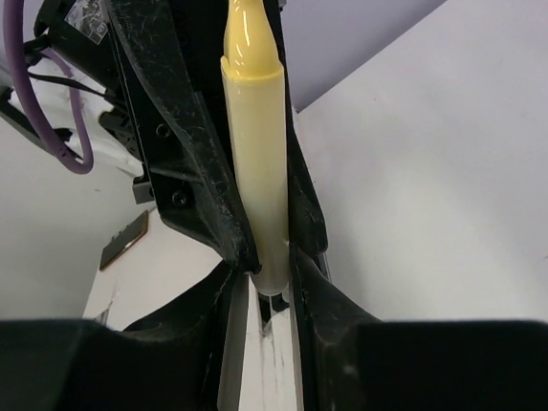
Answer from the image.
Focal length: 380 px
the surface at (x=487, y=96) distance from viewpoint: 0.407 metres.
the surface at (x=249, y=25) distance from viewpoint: 0.086 metres.
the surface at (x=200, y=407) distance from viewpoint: 0.063 metres.
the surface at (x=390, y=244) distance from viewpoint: 0.391 metres.
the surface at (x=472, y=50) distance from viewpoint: 0.460 metres.
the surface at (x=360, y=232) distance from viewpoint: 0.427 metres.
